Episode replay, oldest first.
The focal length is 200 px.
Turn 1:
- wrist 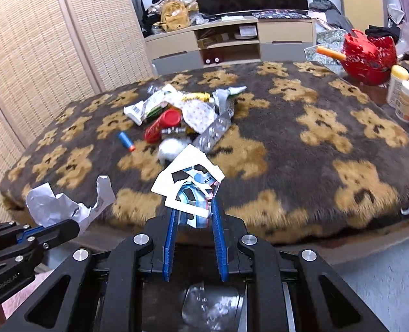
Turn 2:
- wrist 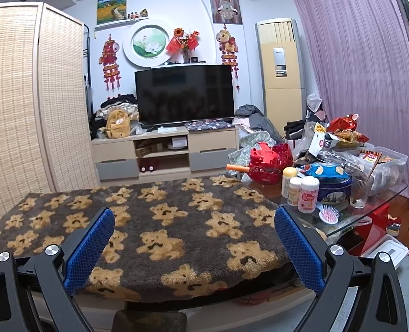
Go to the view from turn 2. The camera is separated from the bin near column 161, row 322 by 0.377 meters.
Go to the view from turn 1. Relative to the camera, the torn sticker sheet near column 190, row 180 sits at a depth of 0.129 meters.
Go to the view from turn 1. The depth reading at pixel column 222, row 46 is 1.461 meters.
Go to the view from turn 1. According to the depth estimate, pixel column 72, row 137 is 0.465 meters from the camera.
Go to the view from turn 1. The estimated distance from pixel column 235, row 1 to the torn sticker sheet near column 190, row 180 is 1.944 meters.
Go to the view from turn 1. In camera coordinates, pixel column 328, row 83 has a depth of 0.404 meters.
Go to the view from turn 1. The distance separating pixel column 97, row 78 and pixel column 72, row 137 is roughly 0.501 meters.
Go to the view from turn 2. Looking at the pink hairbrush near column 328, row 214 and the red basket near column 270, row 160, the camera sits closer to the pink hairbrush.
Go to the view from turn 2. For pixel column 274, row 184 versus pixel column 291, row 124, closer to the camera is pixel column 274, row 184.
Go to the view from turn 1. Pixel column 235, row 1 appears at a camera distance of 1.330 meters.
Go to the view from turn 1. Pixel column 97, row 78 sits 0.797 meters from the camera.
